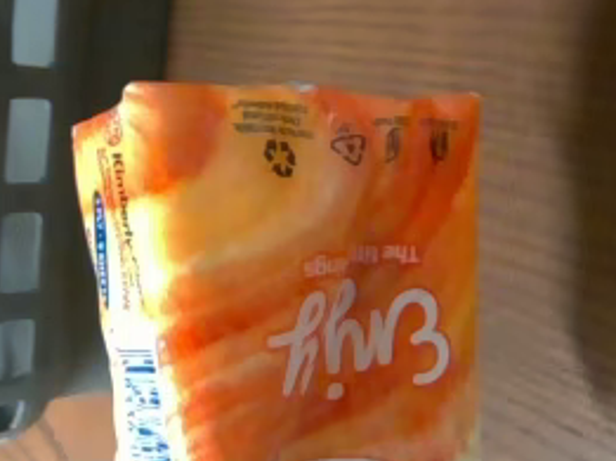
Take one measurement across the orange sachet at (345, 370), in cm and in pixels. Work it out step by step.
Actual span ≈ 4.8 cm
Edge pixels: (111, 372), (472, 370)
Span in pixels = √((472 − 111)² + (372 − 370)²) = 361 px
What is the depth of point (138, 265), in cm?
8.6
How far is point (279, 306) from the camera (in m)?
0.09
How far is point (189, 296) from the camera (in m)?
0.08
